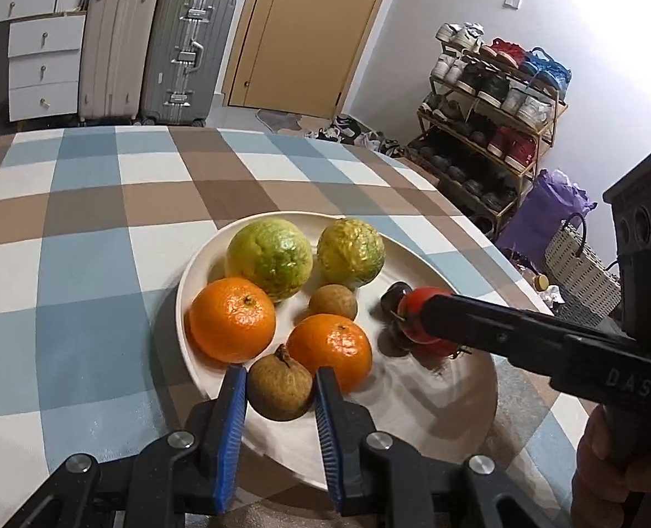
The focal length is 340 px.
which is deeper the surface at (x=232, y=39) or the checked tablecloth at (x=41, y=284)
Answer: The surface at (x=232, y=39)
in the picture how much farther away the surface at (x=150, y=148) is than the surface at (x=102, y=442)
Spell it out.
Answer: Twenty-four centimetres
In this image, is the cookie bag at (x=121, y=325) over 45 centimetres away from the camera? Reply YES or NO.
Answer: No cookie bag visible
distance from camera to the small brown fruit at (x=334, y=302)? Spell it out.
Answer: Twenty-two centimetres
